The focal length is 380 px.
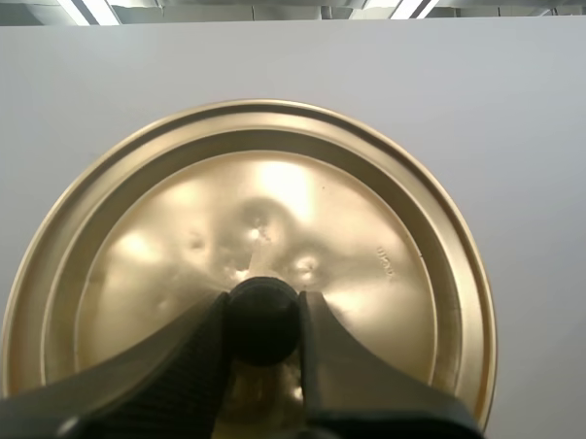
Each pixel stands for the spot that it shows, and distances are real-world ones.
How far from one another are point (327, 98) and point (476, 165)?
0.192 m

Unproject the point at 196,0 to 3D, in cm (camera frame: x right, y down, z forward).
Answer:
(-66.5, -151.7, 259.0)

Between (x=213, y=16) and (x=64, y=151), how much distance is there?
9.020 ft

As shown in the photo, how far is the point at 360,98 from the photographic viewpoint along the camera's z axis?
1.371 ft

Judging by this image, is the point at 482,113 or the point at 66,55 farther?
the point at 482,113

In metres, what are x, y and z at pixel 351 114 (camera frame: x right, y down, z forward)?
(0.065, -0.117, 0.414)

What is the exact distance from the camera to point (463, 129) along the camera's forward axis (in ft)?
1.412

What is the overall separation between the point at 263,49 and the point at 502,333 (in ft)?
1.415

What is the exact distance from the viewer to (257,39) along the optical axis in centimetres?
40.8

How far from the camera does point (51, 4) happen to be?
2.585m

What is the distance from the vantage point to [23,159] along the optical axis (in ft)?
1.285

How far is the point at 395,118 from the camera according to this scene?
42.2cm

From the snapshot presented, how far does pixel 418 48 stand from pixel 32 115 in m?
0.422

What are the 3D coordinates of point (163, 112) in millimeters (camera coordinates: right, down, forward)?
(-137, -114, 402)

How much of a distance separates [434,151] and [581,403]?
36.7 cm

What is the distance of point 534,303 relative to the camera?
17.67 inches

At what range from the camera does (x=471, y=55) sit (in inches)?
16.91

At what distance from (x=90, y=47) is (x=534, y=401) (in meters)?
0.653

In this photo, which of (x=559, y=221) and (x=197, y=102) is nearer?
(x=197, y=102)

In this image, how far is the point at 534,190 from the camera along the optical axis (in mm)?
443
